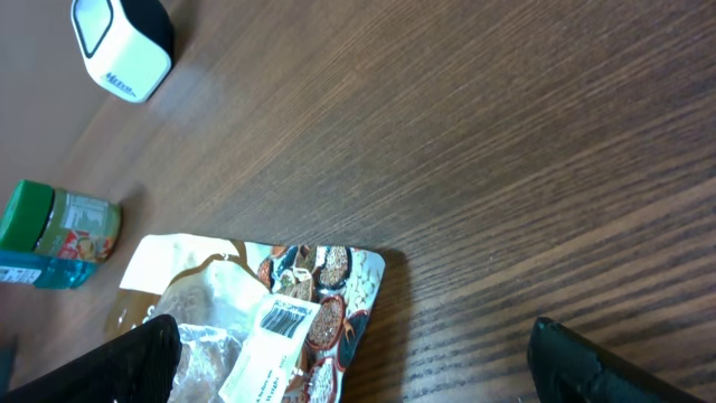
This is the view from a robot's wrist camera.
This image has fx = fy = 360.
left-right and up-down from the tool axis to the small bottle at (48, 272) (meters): left: 0.323 and down: 0.154
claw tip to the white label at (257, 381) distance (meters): 0.074
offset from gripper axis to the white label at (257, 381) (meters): left: 0.039 and down: 0.055
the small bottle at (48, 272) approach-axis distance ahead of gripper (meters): 0.237
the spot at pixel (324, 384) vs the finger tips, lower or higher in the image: lower
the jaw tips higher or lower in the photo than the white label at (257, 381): higher
